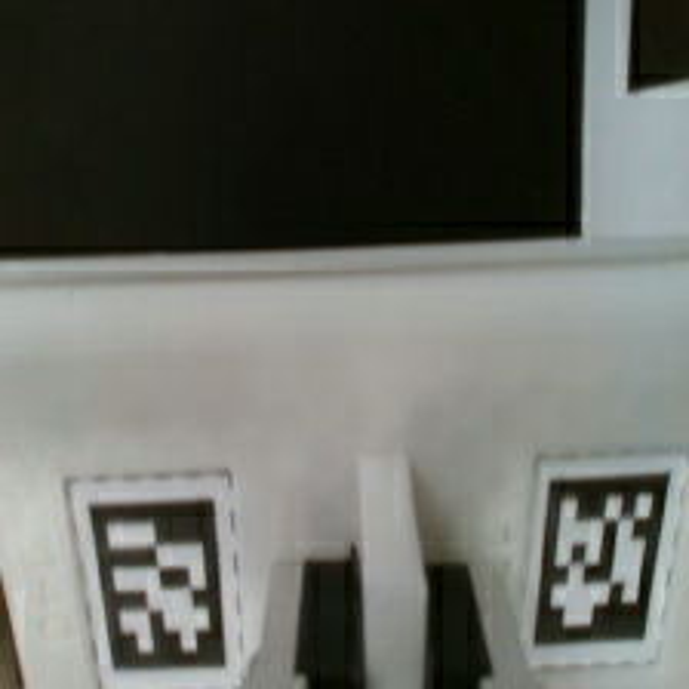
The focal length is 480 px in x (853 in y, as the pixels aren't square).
Q: Taking depth into account, what's the distance between the spot at pixel (170, 629) and the spot at pixel (176, 127)? Tell me briefly.
A: It's about 2.7 in.
Q: Quick one: depth of the spot at pixel (324, 333)? Tell me briefly.
A: I'd estimate 2.7 in.
Q: Under 1.2 in from the camera, the spot at pixel (306, 465)?
A: no
